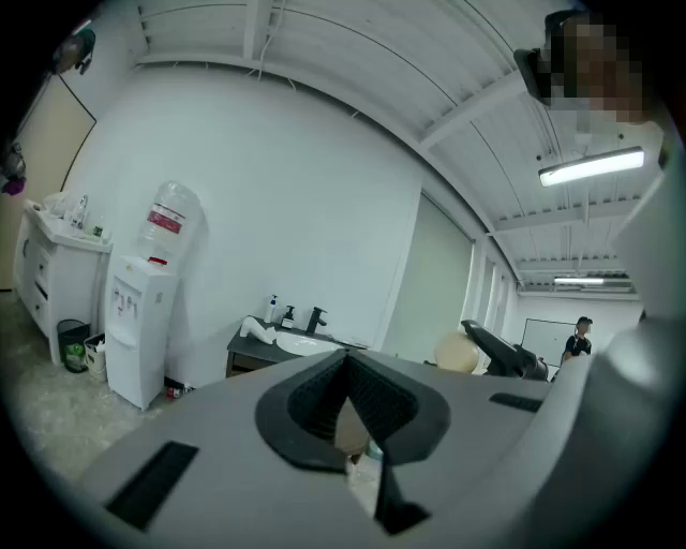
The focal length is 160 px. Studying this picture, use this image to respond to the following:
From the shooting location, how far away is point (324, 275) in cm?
111.6

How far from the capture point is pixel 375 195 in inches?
51.98

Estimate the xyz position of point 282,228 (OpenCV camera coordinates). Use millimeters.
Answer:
(-405, -283, 1009)

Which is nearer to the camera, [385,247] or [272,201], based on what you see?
[272,201]

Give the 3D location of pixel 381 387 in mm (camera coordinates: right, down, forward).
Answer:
(18, 57, 69)

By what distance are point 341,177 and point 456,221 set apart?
2.015m

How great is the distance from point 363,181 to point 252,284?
1.184 m

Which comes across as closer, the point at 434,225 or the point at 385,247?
the point at 385,247

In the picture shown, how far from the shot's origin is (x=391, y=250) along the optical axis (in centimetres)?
136.4

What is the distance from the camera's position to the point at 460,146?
1.329 meters

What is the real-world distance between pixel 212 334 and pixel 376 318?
3.882 feet

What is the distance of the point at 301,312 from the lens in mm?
1044

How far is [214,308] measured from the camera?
2.707 feet

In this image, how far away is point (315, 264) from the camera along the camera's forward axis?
109.3cm

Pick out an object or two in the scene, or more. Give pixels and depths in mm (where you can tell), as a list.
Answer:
- white cabinet (53,275)
- water dispenser (139,322)
- soap (460,352): 160 mm
- black tap (317,320): 1006 mm
- white basin (303,344): 898 mm

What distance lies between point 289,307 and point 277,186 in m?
0.826

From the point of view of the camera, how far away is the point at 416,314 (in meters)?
1.690

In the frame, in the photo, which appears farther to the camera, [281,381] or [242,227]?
[242,227]
